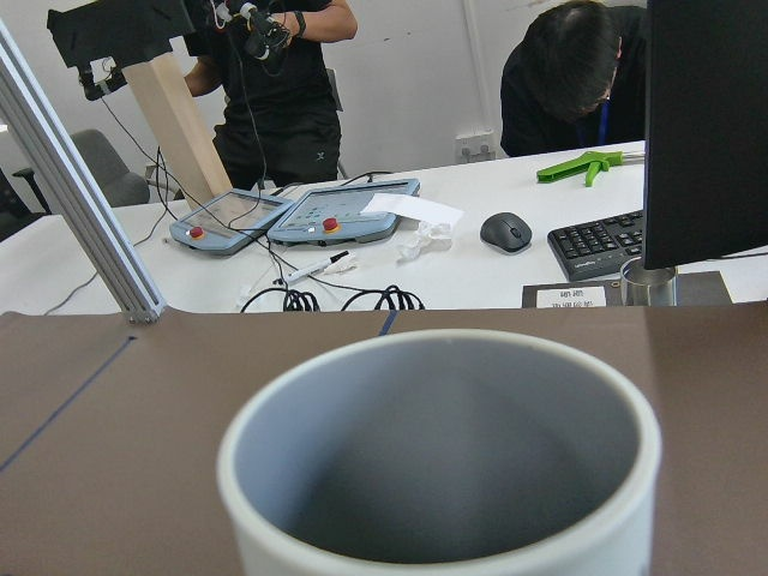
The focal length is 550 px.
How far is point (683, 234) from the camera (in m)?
0.558
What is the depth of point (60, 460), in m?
0.633
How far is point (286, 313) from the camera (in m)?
0.763
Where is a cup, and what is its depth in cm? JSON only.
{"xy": [430, 453], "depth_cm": 14.6}
